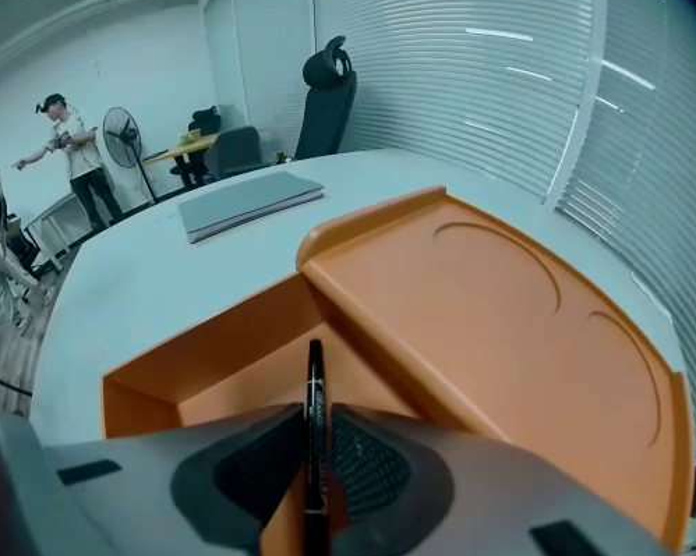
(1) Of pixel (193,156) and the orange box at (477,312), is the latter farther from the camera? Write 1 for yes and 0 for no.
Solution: 0
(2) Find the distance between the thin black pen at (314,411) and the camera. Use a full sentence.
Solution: The camera depth at the thin black pen at (314,411) is 9.8 centimeters.
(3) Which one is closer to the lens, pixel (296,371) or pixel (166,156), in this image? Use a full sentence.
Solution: Out of pixel (296,371) and pixel (166,156), closest to the camera is pixel (296,371).
